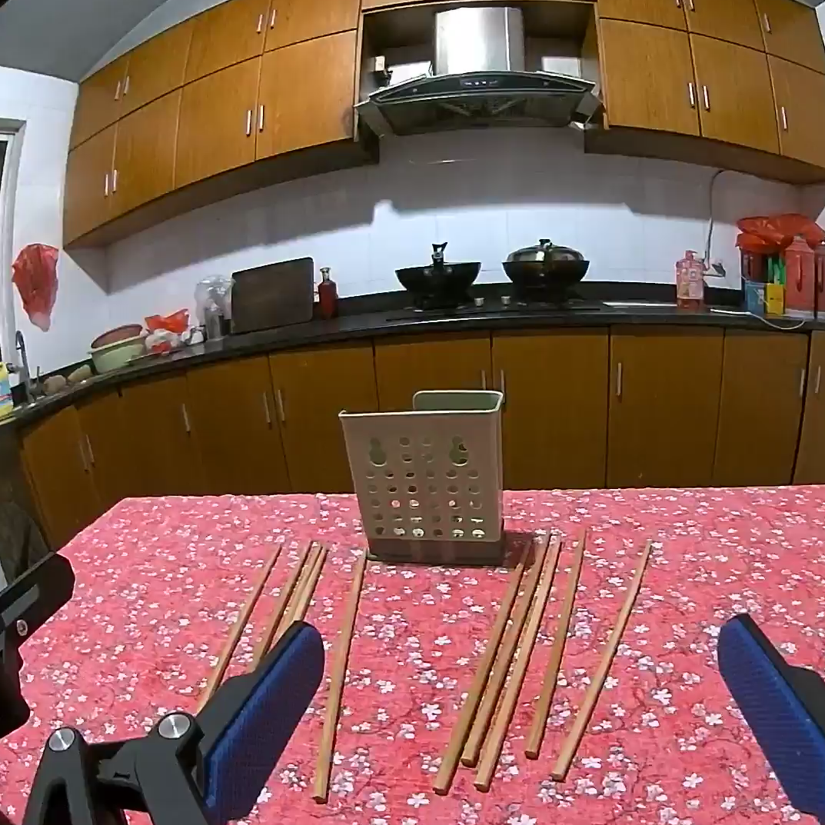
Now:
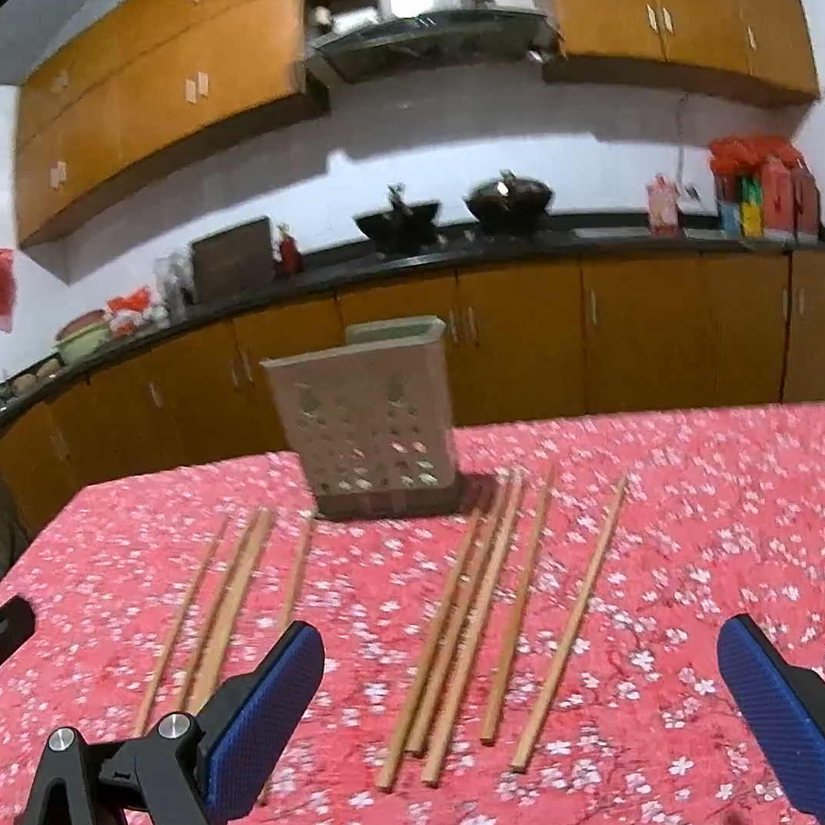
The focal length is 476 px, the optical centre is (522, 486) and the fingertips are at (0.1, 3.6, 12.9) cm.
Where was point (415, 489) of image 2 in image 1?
[464, 541]
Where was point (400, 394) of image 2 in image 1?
[462, 456]
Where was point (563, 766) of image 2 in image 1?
[595, 777]
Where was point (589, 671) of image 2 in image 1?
[617, 702]
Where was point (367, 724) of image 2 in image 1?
[423, 737]
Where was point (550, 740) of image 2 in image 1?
[584, 756]
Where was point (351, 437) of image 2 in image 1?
[412, 490]
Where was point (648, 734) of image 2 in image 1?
[665, 755]
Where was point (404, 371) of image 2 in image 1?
[468, 436]
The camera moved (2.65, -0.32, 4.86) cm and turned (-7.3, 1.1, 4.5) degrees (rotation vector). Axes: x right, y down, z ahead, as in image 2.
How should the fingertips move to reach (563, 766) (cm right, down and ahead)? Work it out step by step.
Match in image 1: (595, 777)
Lens distortion: too large to triangulate
Depth by eye ≈ 18.7 cm
Right of the camera ≈ 1.9 cm
Down from the camera ≈ 12.6 cm
Offset = (right, down, depth) - fingertips = (1.9, 12.6, 18.7) - (0.1, 3.6, 12.9) = (1.8, 9.0, 5.8) cm
Would the fingertips close on that exact spot? no
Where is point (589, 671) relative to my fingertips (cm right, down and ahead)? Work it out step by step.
Match in image 1: (617, 702)
Lens distortion: too large to triangulate
Depth by eye ≈ 23.2 cm
Right of the camera ≈ 3.5 cm
Down from the camera ≈ 9.6 cm
Offset = (right, down, depth) - fingertips = (3.5, 9.6, 23.2) - (0.1, 3.6, 12.9) = (3.4, 6.0, 10.3) cm
Would the fingertips close on that exact spot? no
